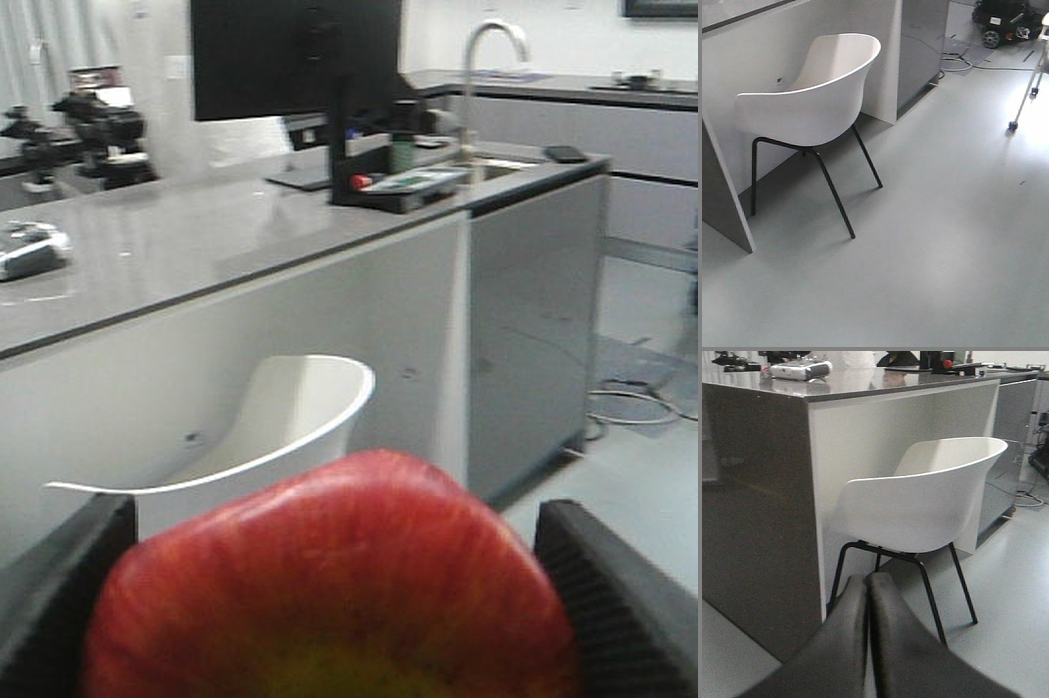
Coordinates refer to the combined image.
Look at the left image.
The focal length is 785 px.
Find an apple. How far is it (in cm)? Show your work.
Pixel: (335, 611)
Opposite edges: (95, 607), (560, 607)
Apparent span = 560 − 95 = 465 px
True span ≈ 5.7 cm
Distance = focal length × true span ÷ apparent span = 785 × 5.7 ÷ 465 = 9.6 cm
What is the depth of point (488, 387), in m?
2.00
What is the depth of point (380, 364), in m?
2.08
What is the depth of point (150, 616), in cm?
9.2
